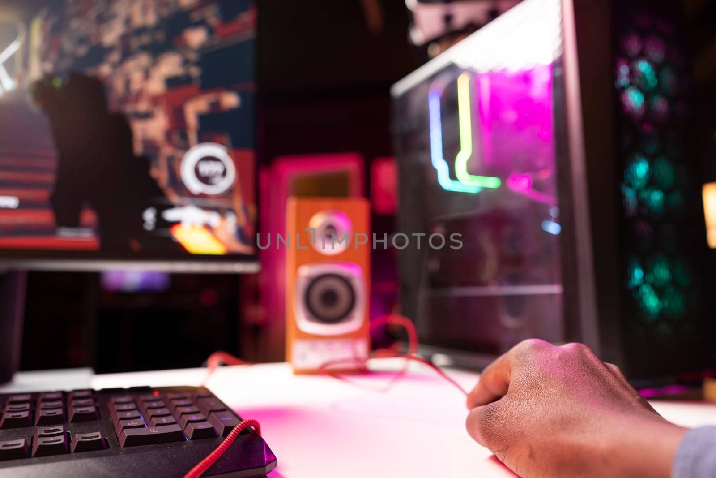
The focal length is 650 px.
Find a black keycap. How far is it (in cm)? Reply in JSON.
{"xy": [151, 436], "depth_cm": 38.6}
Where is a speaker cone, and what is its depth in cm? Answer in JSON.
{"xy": [329, 298], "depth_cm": 70.8}
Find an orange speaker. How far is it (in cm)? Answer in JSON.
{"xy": [328, 283], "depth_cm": 70.8}
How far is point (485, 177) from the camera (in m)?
0.704
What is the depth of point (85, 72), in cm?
63.7
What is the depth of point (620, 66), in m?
0.576
